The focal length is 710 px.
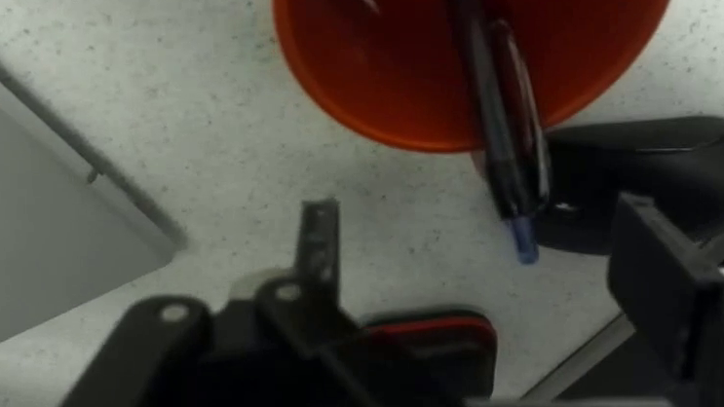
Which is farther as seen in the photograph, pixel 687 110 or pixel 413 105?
pixel 687 110

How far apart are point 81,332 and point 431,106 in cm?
24.6

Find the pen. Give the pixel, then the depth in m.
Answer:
(471, 24), 0.165 m

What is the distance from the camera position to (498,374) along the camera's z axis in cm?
41.0

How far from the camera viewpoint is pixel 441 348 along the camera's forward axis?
35.6 centimetres

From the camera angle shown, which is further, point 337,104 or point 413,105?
point 413,105

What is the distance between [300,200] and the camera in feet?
0.993

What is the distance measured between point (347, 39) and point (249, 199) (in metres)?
0.134

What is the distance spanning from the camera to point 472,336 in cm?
35.9

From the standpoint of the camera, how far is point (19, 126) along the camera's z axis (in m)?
0.245

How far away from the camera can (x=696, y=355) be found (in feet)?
0.446

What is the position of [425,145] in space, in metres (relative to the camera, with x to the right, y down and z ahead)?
(0.015, -0.014, 0.165)

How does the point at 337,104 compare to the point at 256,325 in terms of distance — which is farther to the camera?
the point at 337,104

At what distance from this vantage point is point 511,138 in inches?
6.36

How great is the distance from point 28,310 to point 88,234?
6.0 cm

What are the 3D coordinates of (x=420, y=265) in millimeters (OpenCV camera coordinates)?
(27, 29, 340)

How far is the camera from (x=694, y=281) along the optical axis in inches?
5.21
